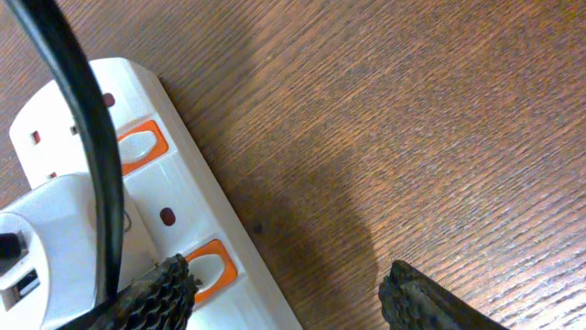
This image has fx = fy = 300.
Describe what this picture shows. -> A white power strip with orange-rimmed parts lies on a brown wood-grain surface, with a white plug or adapter on it, a black cable crossing in front, and dark gripper tips at the bottom edge.
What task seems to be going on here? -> Probably plugging in or unplugging an adapter
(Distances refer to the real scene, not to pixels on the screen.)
What distance is there between the point at (367, 269) and the point at (16, 159)? A rough figure will do. -> 200 mm
